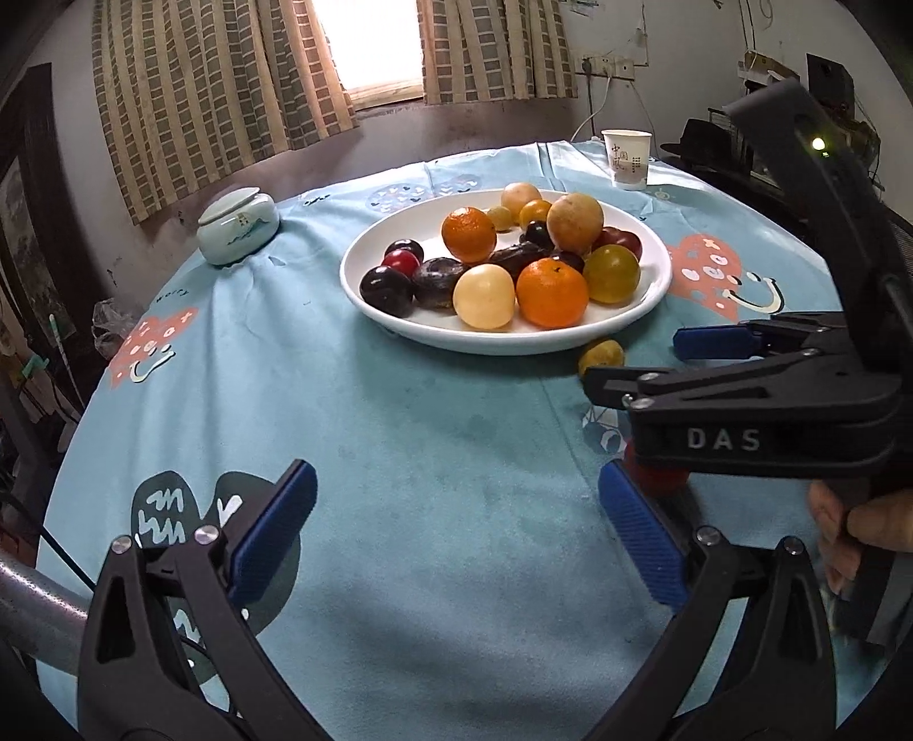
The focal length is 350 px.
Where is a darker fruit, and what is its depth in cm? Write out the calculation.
Location: (385, 289)
Endpoints: (362, 278), (411, 301)
Span in the image = sqrt((411 - 362)**2 + (301 - 278)**2) = 54 px
Real span ~ 3.6 cm
Depth = focal length * real span / span in the image = 350 * 3.6 / 54 = 23.3 cm
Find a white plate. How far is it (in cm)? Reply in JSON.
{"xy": [420, 222], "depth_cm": 33.0}
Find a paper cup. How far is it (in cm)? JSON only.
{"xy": [626, 147], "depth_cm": 36.2}
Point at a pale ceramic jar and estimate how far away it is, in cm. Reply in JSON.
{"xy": [235, 224], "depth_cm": 39.0}
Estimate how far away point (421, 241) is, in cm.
32.2
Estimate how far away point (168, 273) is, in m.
0.982
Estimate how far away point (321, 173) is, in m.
0.950
